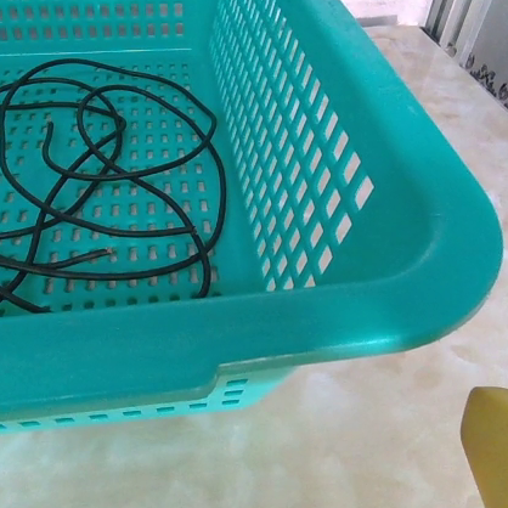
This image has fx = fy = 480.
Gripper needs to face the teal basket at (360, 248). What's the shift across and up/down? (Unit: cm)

Right: 3.4 centimeters, up: 1.5 centimeters.

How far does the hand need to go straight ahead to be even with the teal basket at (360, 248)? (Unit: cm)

Approx. 4.1 centimeters.

